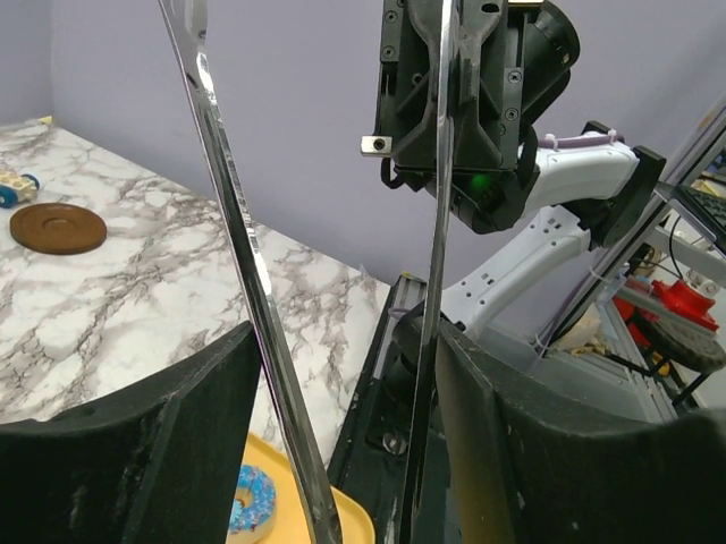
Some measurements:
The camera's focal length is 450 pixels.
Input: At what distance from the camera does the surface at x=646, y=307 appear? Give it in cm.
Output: Approximately 124.8 centimetres.
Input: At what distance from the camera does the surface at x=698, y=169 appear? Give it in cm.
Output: Approximately 63.8 centimetres.
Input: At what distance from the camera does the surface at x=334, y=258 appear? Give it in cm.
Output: Approximately 82.6 centimetres.
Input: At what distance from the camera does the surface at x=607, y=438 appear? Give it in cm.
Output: Approximately 4.4 centimetres.
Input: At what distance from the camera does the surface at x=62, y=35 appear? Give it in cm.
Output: Approximately 77.1 centimetres.
